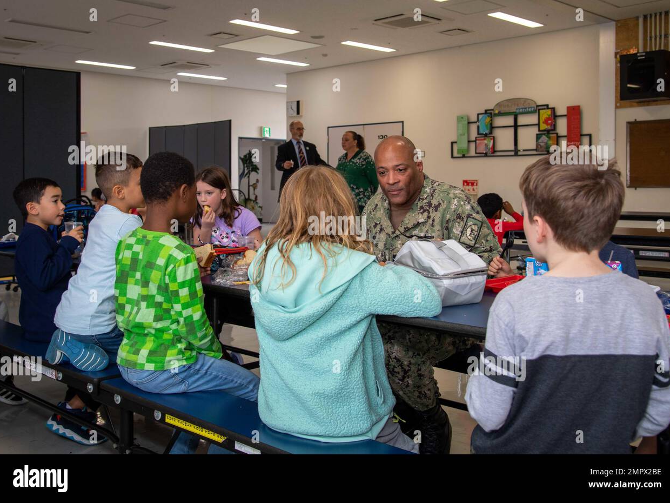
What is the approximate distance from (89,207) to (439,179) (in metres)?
6.01

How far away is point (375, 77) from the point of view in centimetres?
1161

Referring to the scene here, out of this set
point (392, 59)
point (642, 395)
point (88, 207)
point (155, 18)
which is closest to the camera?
point (642, 395)

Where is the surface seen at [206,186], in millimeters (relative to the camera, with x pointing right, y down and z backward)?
(-712, -358, -3641)

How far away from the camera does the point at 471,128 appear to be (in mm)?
10220

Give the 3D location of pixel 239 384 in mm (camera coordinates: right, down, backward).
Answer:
(-339, 474, -2333)

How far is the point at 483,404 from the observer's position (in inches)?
56.1

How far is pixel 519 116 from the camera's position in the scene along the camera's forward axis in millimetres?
9601

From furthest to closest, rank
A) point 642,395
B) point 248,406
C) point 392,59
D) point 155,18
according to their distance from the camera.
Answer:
point 392,59 → point 155,18 → point 248,406 → point 642,395

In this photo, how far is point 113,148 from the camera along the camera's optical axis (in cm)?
1282

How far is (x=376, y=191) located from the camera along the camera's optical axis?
8569mm

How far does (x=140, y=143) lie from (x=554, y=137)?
906 cm

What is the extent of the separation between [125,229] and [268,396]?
1.02 metres

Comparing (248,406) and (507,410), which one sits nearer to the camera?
(507,410)

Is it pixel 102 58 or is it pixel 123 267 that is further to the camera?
pixel 102 58

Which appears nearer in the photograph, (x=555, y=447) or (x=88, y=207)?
(x=555, y=447)

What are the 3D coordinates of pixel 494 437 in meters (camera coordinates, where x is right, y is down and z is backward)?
(0.36, 0.42, -1.49)

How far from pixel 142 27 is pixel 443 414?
8090 millimetres

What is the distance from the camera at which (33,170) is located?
6850mm

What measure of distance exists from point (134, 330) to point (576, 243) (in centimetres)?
152

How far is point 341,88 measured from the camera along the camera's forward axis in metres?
12.2

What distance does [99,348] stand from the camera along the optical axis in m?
2.59

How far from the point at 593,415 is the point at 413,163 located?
1596 mm
